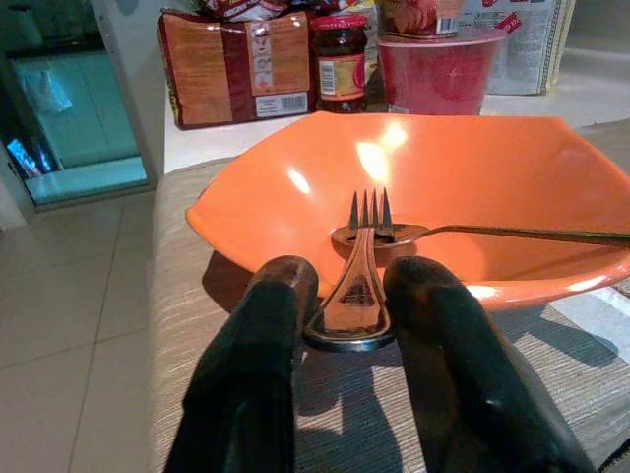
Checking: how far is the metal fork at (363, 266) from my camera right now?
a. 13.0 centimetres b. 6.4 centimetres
a

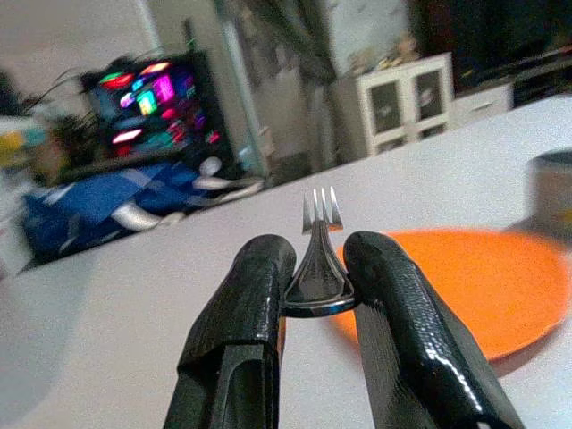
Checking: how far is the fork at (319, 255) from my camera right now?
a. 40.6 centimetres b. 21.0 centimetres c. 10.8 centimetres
c

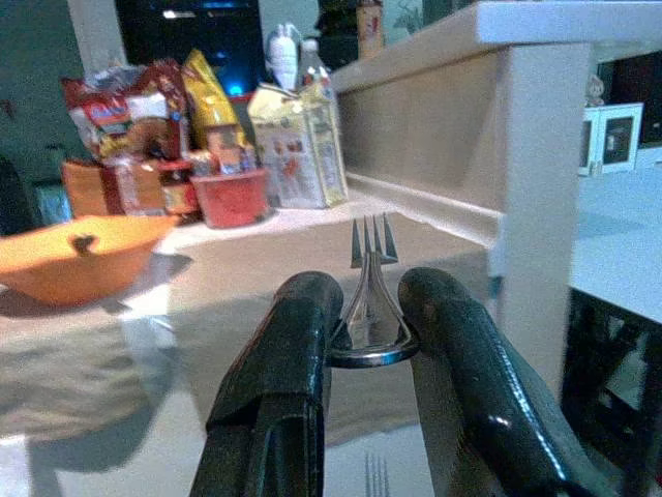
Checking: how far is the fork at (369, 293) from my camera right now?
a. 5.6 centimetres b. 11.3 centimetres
b

